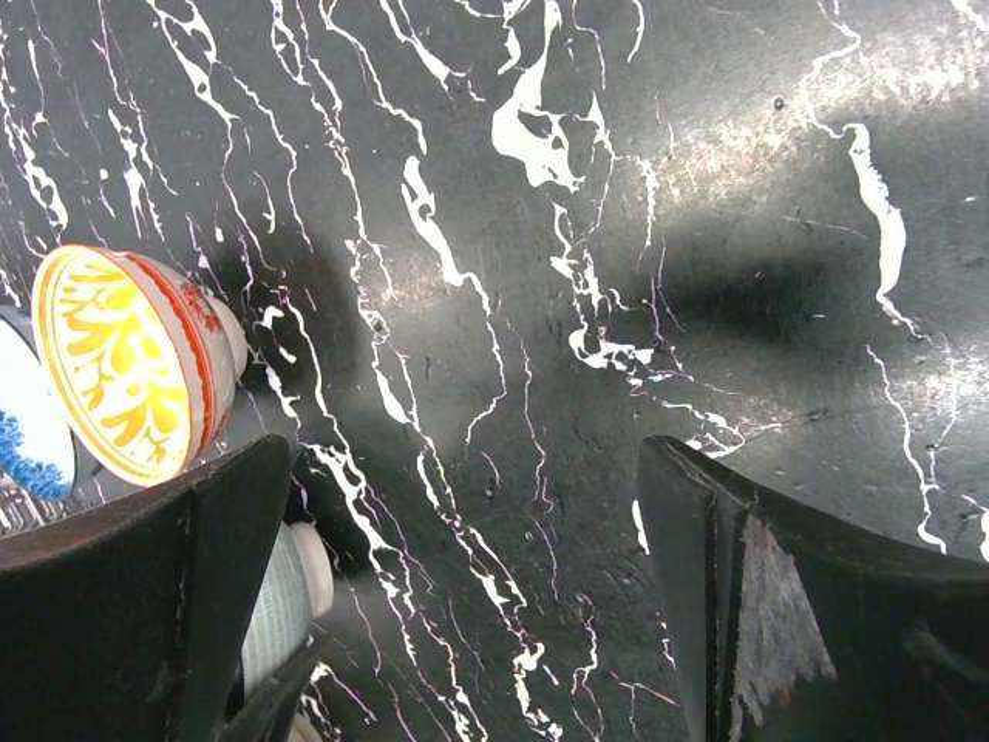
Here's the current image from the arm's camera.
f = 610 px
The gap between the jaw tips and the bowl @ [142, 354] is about 248 mm.
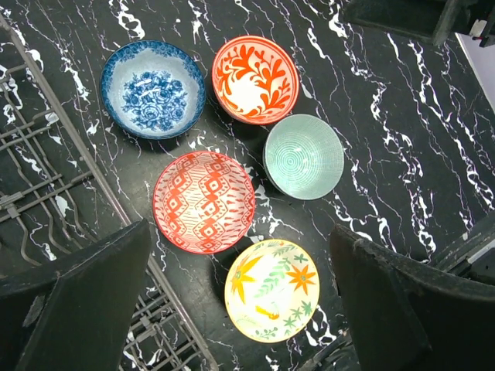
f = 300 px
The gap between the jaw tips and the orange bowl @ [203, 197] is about 238 mm.
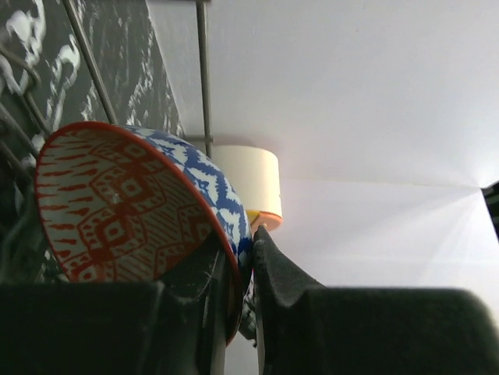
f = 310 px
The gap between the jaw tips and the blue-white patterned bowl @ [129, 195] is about 61 mm.
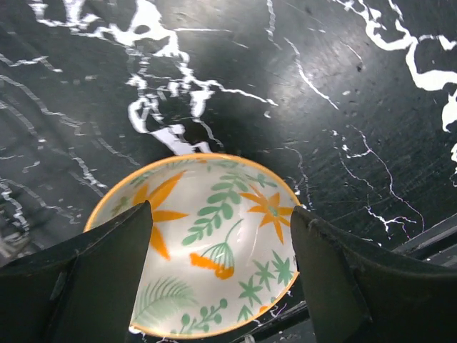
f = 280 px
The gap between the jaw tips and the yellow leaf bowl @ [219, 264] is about 63 mm.
